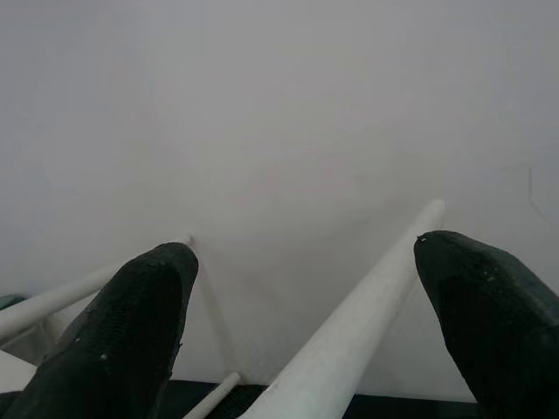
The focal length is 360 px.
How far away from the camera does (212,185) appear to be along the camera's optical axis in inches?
30.66

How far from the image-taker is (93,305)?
6.8 cm

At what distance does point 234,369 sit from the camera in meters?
0.939

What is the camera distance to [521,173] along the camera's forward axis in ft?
1.716

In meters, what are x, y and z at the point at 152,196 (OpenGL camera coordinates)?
(-0.303, 0.028, -0.828)

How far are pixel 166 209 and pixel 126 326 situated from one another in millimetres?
801

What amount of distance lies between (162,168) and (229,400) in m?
0.587

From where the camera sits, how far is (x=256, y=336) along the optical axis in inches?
34.72

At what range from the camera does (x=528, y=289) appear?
0.066m

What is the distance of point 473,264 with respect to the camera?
0.248 feet

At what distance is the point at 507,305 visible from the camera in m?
0.066

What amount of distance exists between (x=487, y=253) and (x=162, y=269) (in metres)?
0.072

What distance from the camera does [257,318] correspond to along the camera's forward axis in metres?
0.867

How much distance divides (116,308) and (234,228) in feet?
2.414

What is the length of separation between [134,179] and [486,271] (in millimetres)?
848

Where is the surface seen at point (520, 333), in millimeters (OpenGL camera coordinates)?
(42, -22, -62)

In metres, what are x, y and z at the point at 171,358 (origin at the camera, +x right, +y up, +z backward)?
(-0.024, -0.032, -0.075)
